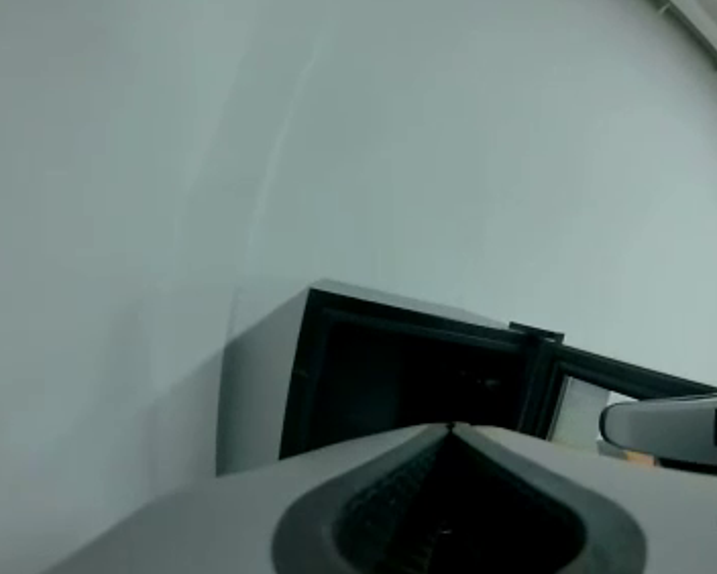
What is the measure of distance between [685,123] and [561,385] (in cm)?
151.1

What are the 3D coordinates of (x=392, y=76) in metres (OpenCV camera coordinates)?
(0.063, -0.558, 0.720)

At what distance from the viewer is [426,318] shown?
1.391 feet

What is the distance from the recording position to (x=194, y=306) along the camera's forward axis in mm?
683

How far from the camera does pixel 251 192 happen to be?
2.236ft

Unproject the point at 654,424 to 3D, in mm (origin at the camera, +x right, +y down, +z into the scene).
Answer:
(143, 74, 102)

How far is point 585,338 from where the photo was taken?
831 mm

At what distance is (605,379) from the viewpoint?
31.4cm

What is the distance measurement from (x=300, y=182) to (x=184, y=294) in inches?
14.32

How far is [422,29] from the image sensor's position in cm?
71.1

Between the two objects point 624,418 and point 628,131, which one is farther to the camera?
point 628,131

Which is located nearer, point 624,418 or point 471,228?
point 624,418

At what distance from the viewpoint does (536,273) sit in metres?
0.797

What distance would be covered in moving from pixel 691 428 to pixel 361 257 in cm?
70.9

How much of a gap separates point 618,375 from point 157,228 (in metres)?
0.822

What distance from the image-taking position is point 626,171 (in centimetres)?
78.6

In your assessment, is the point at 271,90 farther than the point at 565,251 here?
No
